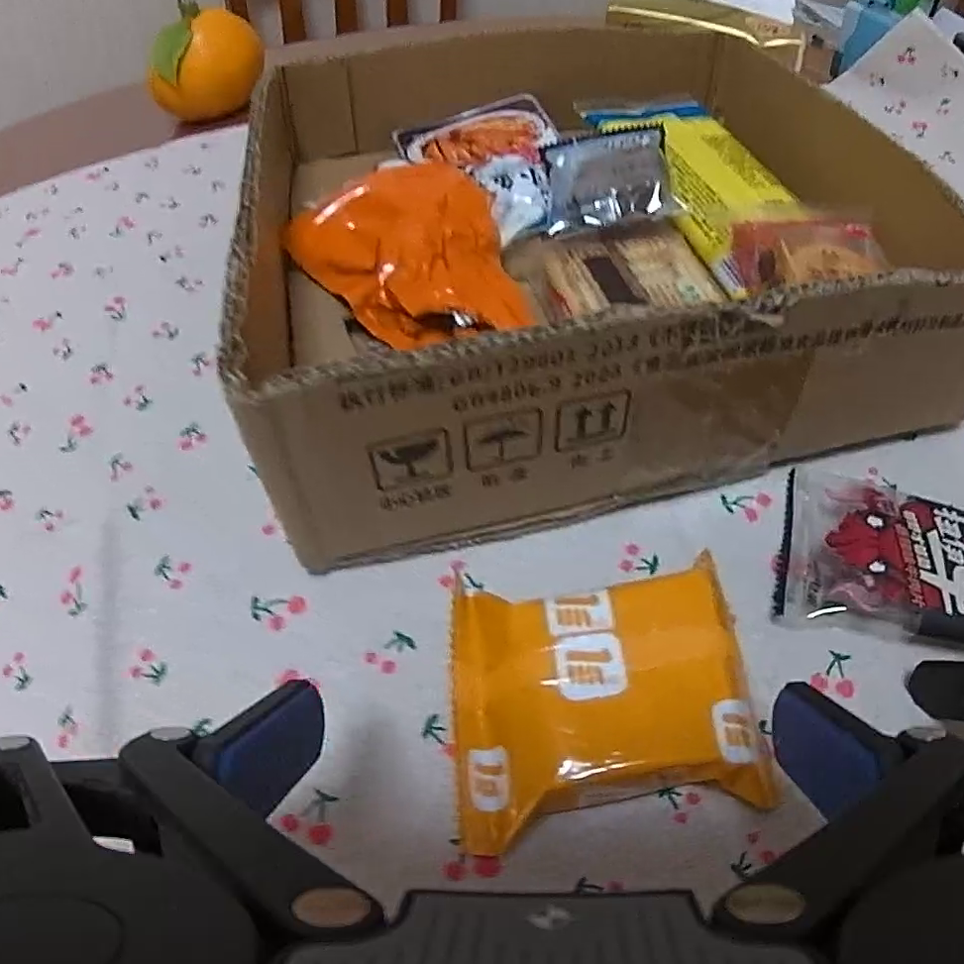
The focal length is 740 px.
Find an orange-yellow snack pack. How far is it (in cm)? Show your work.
Location: (614, 692)
Edges: (454, 724), (743, 674)
Apparent size = √((743 - 454)² + (724 - 674)²) = 293 px
Physical size ≈ 7.0 cm
Distance = focal length · physical size / apparent size = 740 · 7.0 / 293 = 17.7 cm
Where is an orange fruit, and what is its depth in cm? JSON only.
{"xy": [207, 56], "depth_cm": 36.0}
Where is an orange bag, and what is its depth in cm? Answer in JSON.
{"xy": [405, 245], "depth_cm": 23.9}
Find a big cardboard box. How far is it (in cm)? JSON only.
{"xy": [493, 433], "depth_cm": 18.4}
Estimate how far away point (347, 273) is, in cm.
25.1
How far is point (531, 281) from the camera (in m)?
0.256
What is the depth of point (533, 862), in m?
0.167
